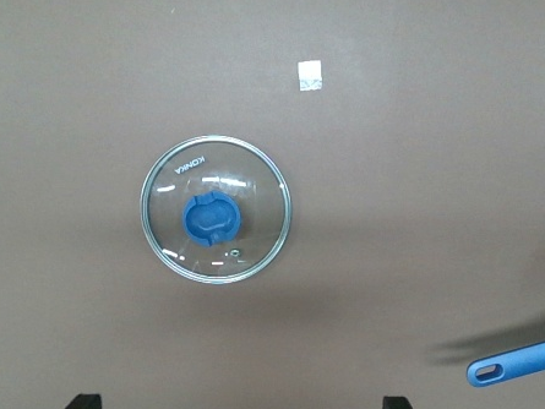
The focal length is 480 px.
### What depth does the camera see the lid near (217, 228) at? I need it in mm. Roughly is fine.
497

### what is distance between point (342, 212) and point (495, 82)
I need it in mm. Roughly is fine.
221

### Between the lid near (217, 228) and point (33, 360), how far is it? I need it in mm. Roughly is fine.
302

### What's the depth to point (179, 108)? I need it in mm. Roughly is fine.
532

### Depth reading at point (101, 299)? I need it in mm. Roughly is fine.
565

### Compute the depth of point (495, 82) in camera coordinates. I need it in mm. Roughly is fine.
527

